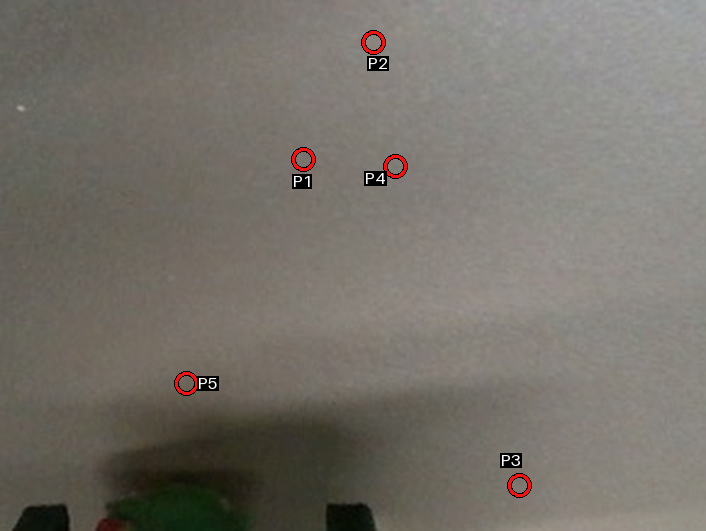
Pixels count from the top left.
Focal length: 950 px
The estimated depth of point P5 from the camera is 157 millimeters.
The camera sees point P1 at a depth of 142 millimeters.
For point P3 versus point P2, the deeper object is point P3.
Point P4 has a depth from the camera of 144 millimeters.
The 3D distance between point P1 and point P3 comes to 72 millimeters.
